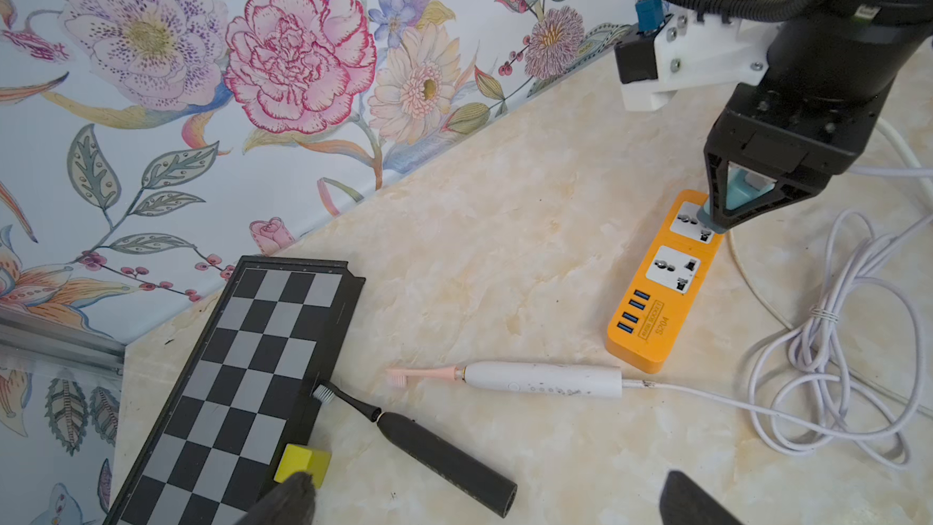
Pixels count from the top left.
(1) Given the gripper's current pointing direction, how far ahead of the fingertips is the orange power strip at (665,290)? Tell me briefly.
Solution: Around 199 mm to go.
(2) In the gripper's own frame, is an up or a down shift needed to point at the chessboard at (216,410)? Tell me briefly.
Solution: The gripper should go down.
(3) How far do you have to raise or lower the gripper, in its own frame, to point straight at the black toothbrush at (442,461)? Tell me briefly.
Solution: You'd move 158 mm down.
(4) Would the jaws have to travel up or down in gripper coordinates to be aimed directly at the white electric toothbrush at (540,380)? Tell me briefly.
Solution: The gripper should go down.
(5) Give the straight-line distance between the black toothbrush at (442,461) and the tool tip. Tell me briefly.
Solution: Distance is 214 mm.
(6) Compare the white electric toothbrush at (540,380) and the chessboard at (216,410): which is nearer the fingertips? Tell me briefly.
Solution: the white electric toothbrush
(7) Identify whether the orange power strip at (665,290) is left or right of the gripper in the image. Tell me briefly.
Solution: The orange power strip at (665,290)? right.
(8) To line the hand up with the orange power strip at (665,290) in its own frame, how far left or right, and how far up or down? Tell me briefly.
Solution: Move the gripper 145 mm right and 42 mm down.
